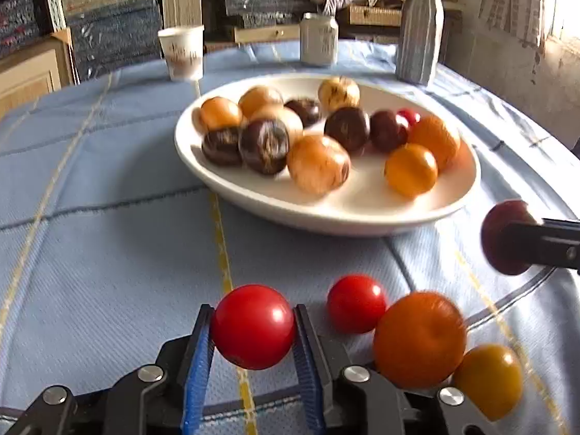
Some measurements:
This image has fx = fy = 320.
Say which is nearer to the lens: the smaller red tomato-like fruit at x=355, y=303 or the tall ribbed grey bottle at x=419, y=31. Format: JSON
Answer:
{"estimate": "smaller red tomato-like fruit"}
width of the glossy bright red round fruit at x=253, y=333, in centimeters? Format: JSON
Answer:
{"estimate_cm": 3.0}
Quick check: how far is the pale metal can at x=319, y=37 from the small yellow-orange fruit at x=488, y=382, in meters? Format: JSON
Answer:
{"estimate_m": 0.511}
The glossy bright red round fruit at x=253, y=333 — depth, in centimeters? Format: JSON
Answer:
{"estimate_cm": 10.2}
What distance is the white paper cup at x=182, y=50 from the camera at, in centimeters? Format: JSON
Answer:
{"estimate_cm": 40.8}
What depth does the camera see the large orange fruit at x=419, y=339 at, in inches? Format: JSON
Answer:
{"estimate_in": 4.5}
